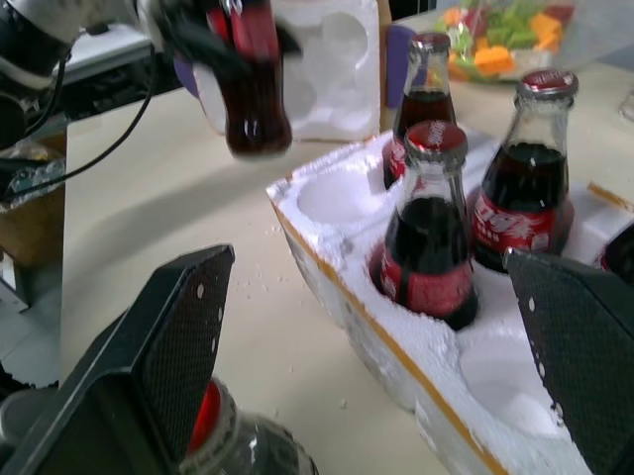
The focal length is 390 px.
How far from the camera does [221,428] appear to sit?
11.5 cm

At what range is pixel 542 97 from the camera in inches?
7.69

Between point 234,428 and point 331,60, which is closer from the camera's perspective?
point 234,428

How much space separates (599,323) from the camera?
66 millimetres

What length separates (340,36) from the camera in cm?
42.9

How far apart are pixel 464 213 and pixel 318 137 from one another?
0.355 meters

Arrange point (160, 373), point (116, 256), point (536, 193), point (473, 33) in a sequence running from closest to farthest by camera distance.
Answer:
1. point (160, 373)
2. point (536, 193)
3. point (116, 256)
4. point (473, 33)

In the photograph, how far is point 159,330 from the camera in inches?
2.42

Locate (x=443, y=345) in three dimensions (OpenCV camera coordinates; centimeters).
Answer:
(6.6, 5.6, 19.8)

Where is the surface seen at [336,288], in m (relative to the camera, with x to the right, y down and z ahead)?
(0.016, 0.034, 0.257)

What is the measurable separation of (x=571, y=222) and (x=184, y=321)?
254mm

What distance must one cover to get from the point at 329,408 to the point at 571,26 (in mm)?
523

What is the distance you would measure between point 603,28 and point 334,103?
32.2 centimetres

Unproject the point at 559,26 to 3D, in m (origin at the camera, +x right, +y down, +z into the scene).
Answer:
(0.307, -0.262, 0.482)

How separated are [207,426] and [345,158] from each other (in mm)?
255

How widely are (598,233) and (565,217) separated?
0.81 inches

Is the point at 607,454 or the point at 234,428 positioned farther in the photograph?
the point at 234,428

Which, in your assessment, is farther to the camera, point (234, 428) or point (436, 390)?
point (436, 390)

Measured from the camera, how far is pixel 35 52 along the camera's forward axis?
304 millimetres

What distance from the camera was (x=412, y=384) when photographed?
0.707ft

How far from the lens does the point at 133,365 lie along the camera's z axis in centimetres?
5.6

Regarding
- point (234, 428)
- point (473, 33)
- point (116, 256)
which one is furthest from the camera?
point (473, 33)

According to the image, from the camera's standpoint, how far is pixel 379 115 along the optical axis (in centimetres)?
49.3
